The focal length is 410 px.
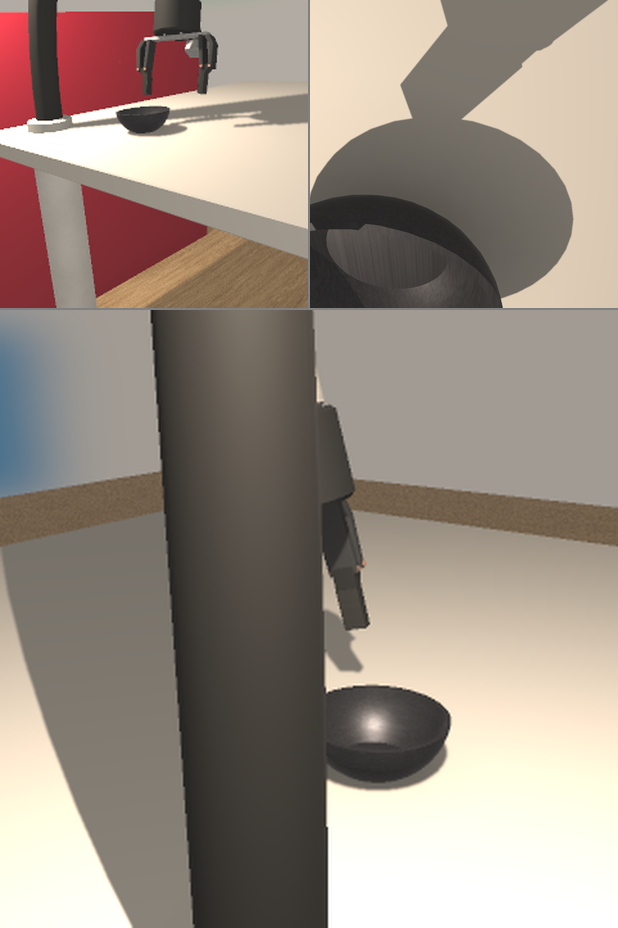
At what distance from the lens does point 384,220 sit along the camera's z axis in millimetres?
124

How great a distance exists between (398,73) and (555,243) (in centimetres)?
9.5

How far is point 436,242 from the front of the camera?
0.409ft

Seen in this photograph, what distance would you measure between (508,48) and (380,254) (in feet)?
0.34

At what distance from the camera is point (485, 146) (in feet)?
0.48

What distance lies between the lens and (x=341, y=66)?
0.443ft

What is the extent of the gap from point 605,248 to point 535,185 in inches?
1.82

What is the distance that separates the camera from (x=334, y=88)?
14.0 cm

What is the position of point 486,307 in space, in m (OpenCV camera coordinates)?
(0.009, 0.059, 0.160)

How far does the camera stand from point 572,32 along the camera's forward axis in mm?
121

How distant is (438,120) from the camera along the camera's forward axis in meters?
0.14

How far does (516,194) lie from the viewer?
0.520 feet

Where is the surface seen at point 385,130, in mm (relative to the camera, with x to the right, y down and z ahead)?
(-27, -8, 147)

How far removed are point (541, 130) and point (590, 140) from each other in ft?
0.06

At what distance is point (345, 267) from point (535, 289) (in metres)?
0.09

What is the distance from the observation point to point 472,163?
15.2 centimetres

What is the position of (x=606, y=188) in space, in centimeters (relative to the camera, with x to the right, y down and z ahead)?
(5.4, 1.3, 15.3)
